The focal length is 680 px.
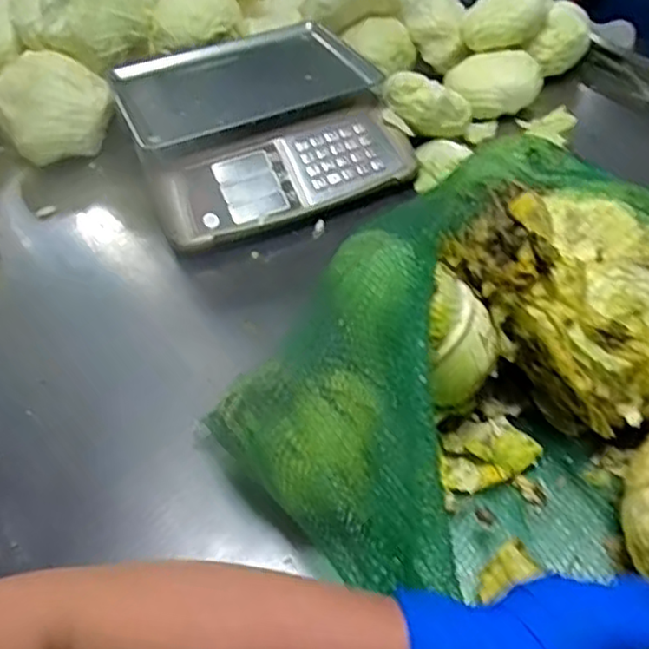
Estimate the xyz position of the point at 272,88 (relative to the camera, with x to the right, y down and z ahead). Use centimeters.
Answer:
(-8.8, -39.6, 115.2)

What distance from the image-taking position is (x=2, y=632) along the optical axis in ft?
0.931

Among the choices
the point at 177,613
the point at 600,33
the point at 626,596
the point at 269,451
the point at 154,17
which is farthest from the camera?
the point at 600,33

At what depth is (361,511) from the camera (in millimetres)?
480

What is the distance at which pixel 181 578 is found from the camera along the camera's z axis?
344 mm

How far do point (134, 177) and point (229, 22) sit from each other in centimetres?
30.7

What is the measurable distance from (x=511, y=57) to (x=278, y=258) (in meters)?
0.477

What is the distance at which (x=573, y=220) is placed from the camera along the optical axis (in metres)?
0.579

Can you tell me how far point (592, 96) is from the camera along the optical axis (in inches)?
42.16

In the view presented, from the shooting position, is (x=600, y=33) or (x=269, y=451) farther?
(x=600, y=33)

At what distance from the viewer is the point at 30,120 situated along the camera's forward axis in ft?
3.427

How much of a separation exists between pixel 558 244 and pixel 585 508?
0.227 m

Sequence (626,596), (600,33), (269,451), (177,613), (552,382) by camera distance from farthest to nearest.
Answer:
1. (600,33)
2. (552,382)
3. (269,451)
4. (626,596)
5. (177,613)

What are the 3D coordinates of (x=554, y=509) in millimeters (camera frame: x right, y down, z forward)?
(197, 159, 586)

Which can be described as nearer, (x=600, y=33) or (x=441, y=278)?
(x=441, y=278)

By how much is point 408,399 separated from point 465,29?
788mm

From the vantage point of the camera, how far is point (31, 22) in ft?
3.670

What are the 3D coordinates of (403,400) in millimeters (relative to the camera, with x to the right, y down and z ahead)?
(54, 52, 471)

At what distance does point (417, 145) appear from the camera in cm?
96.6

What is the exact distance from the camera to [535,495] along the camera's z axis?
594 mm

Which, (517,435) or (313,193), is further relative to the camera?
(313,193)

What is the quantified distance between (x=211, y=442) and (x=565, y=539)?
327 millimetres

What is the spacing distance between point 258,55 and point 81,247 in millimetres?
429
